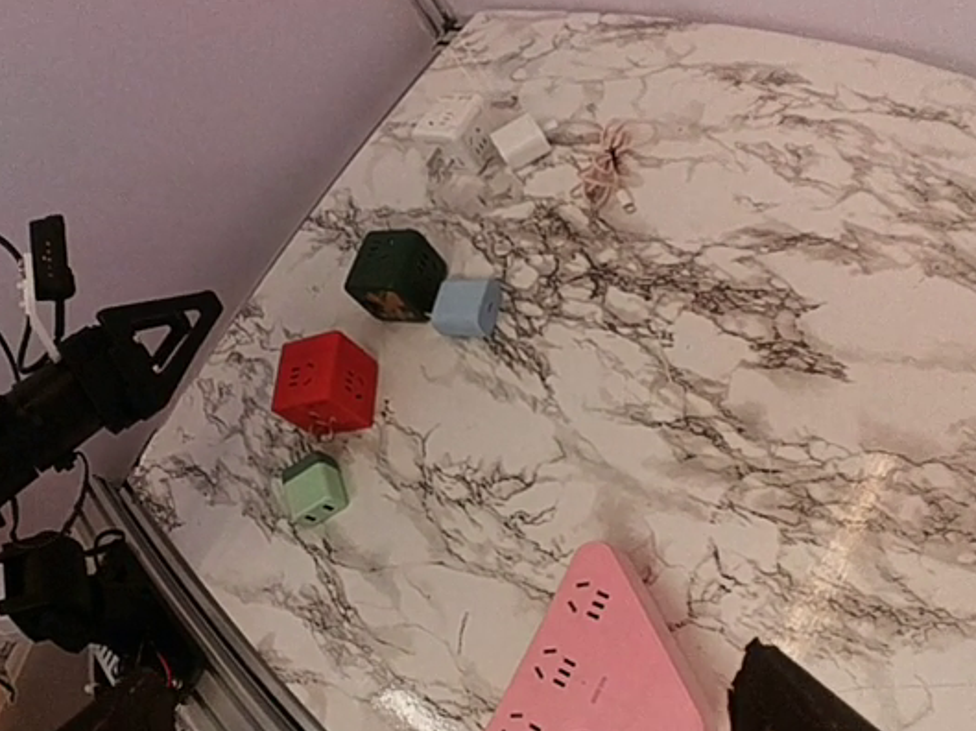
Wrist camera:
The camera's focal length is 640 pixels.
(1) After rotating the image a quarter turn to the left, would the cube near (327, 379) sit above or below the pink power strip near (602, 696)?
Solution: below
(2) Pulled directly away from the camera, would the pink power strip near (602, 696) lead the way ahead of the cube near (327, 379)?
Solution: no
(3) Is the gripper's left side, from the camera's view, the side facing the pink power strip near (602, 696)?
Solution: no
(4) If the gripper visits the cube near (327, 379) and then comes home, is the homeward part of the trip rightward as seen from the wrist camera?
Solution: yes
